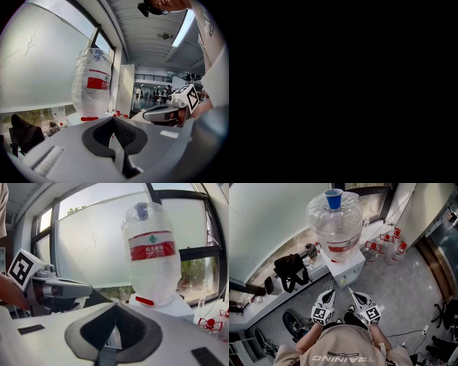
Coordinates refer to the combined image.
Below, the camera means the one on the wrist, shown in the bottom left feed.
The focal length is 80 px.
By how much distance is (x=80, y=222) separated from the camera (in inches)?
40.55

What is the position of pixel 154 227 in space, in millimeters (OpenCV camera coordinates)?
(148, -172, 247)

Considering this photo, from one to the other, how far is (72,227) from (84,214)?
295mm

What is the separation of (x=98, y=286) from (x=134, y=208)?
1.015m

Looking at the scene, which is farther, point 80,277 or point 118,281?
point 80,277

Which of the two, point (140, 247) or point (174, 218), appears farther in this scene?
point (174, 218)

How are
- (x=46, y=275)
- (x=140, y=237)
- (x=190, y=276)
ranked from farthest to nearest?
(x=190, y=276), (x=140, y=237), (x=46, y=275)

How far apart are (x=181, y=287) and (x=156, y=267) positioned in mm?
1166

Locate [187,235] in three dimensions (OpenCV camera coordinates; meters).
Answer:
(0.913, -0.452, 0.715)

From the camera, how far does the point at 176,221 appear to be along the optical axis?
2.332 ft

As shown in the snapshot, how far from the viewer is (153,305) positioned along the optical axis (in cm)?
32.8

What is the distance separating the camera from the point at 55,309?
0.588 feet

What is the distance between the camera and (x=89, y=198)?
926 millimetres

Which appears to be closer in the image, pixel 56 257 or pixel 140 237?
pixel 140 237

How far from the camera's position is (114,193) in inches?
32.26

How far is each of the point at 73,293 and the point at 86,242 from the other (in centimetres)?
105.9

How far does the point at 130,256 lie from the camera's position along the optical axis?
345 millimetres

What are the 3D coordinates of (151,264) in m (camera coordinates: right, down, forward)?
(0.136, -0.036, 0.278)

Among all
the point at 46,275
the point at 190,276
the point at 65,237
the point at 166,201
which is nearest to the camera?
the point at 46,275

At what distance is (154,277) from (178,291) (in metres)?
1.148

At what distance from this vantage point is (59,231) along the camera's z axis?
1.172 metres

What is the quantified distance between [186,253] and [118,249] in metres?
0.806

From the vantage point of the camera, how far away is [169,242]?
25.3cm
